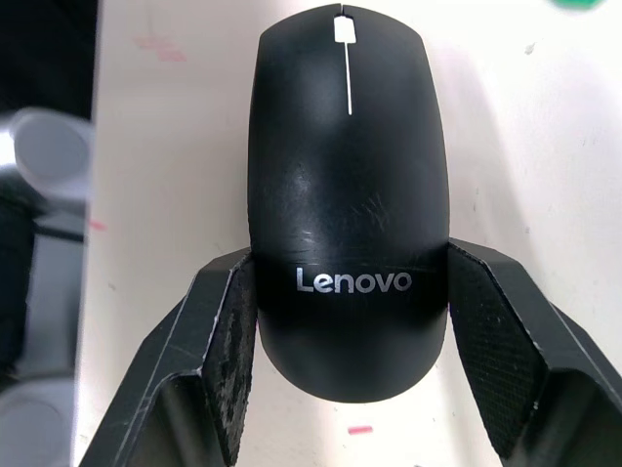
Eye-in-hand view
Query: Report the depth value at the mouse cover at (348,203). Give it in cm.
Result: Approx. 8.8 centimetres.
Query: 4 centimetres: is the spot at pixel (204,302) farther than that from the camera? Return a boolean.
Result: True
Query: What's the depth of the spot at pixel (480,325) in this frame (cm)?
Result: Approx. 7.4 centimetres.
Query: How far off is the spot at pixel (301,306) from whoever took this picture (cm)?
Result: Approx. 8.7 centimetres.
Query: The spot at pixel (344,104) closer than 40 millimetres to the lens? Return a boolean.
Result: False
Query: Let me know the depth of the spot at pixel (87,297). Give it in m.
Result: Approx. 0.180 metres.
